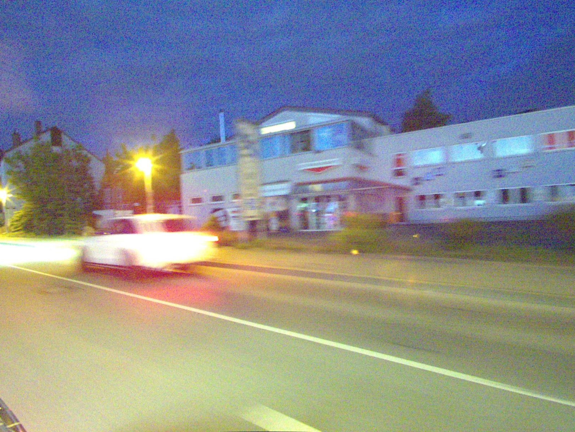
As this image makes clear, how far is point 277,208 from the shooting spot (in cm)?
2562

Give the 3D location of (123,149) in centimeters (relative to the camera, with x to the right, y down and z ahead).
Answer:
(-2008, -794, 4287)

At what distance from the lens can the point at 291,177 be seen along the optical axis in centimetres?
2510

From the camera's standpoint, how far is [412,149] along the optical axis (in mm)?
26673

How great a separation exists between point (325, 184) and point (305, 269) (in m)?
15.4

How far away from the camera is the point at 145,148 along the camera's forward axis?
44933mm

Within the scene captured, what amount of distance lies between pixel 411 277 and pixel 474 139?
2089cm

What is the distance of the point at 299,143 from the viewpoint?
30.9 m

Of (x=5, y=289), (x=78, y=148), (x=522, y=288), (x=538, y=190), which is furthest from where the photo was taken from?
(x=78, y=148)

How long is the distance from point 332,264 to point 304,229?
51.0ft

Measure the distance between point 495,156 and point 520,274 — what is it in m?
19.9

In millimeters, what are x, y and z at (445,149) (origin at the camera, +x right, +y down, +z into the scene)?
(11002, -4525, 25614)

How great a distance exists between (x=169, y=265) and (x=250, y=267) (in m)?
2.83

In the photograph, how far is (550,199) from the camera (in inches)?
906

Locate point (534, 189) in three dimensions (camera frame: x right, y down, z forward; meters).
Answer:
(15.43, -1.60, 23.27)

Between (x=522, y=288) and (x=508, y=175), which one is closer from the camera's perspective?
(x=522, y=288)

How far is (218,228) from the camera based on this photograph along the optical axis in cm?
835

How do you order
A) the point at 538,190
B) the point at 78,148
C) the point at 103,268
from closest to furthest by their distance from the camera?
the point at 103,268 → the point at 538,190 → the point at 78,148

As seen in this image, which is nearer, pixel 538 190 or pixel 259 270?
pixel 259 270

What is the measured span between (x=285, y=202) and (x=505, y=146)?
16185 millimetres

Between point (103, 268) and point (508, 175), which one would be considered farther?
point (508, 175)

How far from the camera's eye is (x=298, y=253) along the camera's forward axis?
1184 centimetres

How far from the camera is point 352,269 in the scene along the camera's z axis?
8739 mm
